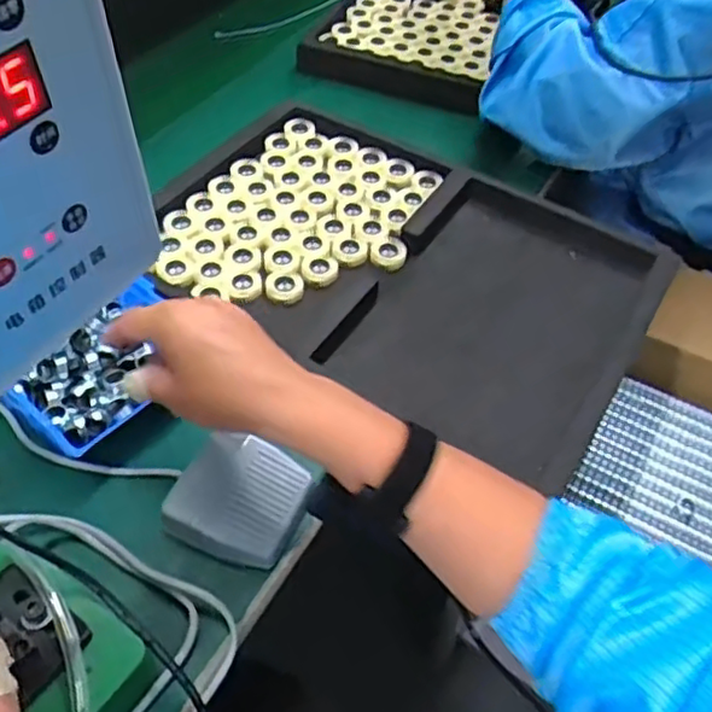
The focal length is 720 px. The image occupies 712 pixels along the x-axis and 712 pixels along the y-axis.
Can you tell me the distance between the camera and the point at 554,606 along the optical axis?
36.7 cm

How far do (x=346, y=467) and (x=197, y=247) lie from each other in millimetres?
322

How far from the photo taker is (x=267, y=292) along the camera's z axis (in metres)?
0.62

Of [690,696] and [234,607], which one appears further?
[234,607]

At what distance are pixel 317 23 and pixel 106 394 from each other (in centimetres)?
59.2

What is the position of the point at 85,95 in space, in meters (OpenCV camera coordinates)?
(-0.078, -0.075, 0.207)

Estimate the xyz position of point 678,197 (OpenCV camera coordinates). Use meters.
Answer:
(0.379, -0.186, 0.844)

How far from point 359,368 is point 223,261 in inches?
6.36

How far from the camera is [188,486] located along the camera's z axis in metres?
0.48

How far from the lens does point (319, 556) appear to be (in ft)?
4.29

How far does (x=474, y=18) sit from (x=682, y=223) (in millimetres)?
373

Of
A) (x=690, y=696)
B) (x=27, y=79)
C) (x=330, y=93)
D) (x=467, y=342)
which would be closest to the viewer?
(x=27, y=79)

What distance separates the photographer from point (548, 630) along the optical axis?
14.56 inches

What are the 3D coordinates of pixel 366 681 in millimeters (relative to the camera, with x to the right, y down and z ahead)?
(18, 564, 1247)

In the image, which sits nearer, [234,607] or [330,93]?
[234,607]

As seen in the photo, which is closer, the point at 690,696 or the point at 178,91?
the point at 690,696

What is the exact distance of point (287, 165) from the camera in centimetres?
72.3

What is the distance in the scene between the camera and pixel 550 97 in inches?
27.49

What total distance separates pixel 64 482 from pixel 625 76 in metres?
0.58

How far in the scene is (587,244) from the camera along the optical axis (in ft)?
2.20

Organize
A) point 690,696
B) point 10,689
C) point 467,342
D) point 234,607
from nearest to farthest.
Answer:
1. point 690,696
2. point 10,689
3. point 234,607
4. point 467,342

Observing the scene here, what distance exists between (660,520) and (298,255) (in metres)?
0.45

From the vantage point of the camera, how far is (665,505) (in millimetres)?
739
